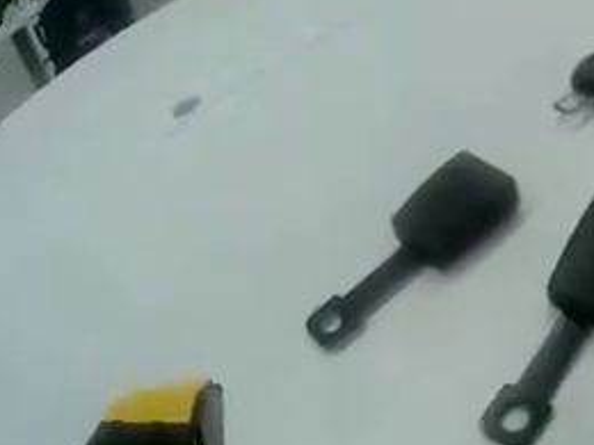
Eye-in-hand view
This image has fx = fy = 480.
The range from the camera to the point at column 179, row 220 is 16 inches.
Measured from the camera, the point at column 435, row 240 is 11 inches away.
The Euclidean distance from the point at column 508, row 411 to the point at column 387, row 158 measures 9 inches.
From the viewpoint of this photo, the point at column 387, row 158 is 15 inches away.
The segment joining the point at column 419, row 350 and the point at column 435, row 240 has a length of 3 inches.
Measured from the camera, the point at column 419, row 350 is 10 inches away.
